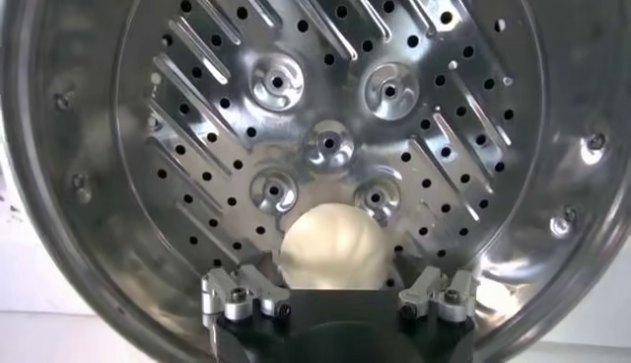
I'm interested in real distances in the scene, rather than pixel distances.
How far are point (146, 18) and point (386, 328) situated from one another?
213 mm

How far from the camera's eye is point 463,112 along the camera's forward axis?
212 millimetres

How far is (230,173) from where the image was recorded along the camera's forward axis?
0.226 meters

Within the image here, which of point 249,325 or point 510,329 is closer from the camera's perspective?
point 249,325

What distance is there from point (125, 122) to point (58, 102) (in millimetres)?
44

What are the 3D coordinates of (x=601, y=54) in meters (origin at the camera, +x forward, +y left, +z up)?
(0.156, -0.137, 0.062)

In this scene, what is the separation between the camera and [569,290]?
0.561 feet

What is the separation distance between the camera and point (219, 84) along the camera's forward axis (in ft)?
0.674

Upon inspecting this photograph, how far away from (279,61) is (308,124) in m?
0.043

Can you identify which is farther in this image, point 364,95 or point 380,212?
point 380,212

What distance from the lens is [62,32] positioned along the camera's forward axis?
0.510 feet

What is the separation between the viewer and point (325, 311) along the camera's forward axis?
5.74 inches

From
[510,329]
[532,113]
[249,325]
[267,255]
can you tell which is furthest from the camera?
[267,255]

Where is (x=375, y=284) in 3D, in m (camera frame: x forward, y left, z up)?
(0.239, -0.042, -0.075)

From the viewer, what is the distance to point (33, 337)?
16.09 inches

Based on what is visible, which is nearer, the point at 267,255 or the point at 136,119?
the point at 136,119

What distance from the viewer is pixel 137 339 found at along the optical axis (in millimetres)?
181

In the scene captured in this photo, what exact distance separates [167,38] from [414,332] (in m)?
0.211

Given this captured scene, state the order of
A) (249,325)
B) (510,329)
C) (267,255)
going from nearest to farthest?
(249,325) < (510,329) < (267,255)

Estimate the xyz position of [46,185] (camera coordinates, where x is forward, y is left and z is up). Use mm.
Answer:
(156, 133, -1)

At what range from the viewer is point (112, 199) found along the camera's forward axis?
0.206 metres

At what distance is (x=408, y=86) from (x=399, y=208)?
8.5 cm

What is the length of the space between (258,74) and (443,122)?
0.407 ft
